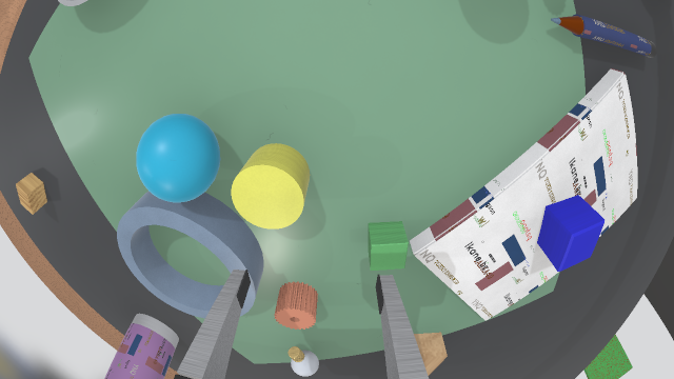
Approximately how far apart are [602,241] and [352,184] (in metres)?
0.255

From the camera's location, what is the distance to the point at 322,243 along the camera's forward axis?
0.152 meters

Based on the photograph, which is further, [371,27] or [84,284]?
[84,284]

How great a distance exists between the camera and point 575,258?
0.106m

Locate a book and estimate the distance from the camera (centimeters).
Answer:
(516, 201), 12.2 centimeters

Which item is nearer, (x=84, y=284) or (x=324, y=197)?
(x=324, y=197)

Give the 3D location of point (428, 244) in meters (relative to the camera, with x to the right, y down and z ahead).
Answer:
(0.050, 0.030, 0.138)

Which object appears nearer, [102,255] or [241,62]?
[241,62]

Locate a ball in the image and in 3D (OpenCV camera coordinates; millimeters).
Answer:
(178, 158), at (-60, -12, 88)

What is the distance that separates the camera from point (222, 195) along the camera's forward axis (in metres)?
0.137

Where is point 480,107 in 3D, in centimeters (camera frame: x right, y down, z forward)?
(6.9, -3.9, 11.0)

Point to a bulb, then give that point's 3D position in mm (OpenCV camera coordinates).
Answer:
(303, 361), at (-30, 155, 203)

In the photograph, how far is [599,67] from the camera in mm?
91

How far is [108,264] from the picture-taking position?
0.182 meters

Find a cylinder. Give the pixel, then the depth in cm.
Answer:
[272, 186], 10.6 cm

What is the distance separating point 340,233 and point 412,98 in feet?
0.267

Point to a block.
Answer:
[387, 245]

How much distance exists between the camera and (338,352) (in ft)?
0.740

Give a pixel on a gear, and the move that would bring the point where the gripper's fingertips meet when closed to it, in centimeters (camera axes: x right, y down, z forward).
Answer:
(296, 305), offset (-1.3, 2.9, 3.0)

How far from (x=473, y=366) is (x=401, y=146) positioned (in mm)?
340

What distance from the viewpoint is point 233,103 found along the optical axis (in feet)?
0.367

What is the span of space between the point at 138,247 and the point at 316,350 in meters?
0.182

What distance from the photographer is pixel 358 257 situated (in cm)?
15.8
